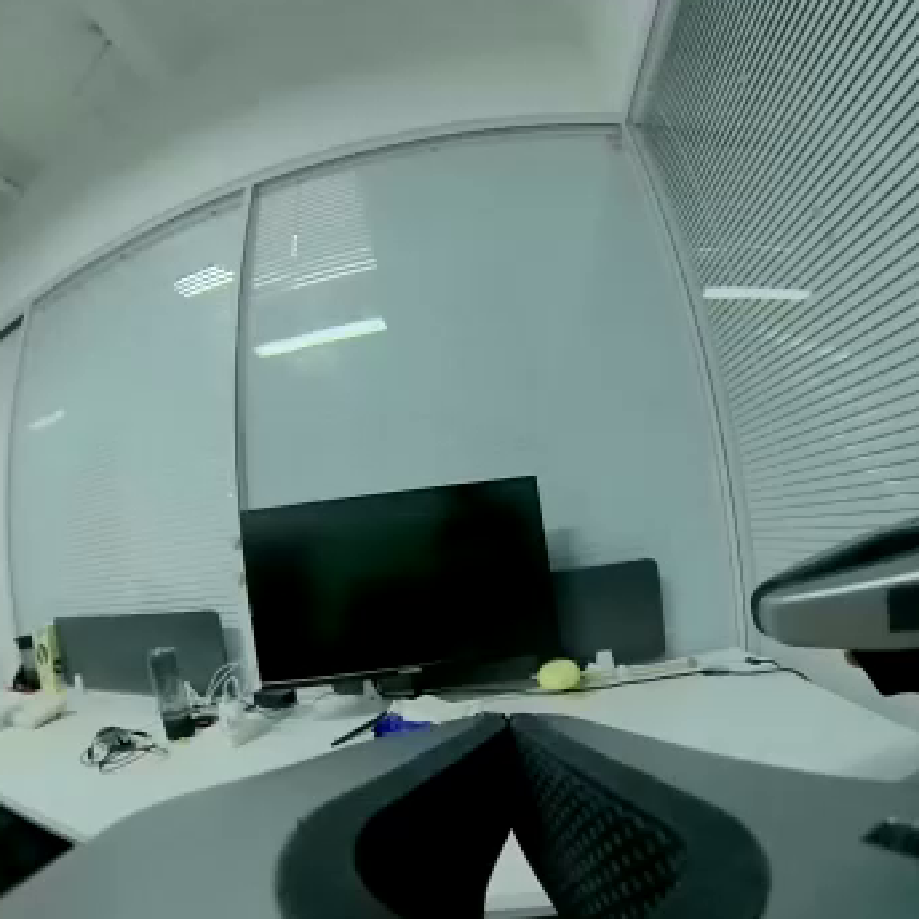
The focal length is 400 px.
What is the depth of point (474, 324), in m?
1.005
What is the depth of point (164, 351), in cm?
103.4
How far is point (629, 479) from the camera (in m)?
0.972
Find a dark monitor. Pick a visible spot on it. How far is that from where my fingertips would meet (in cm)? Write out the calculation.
Where the fingertips would meet: pixel (541, 699), depth ≈ 11.0 cm
Dark monitor: pixel (436, 583), depth ≈ 78.5 cm
Ahead = object depth − fingertip depth = 78.5 − 11.0 = 67.5 cm
Right of the fingertips ≈ -16.1 cm
Down from the fingertips ≈ 8.5 cm
Total distance = √(ahead² + right² + down²) = √(67.5² + (-16.1)² + 8.5²) = 69.9 cm
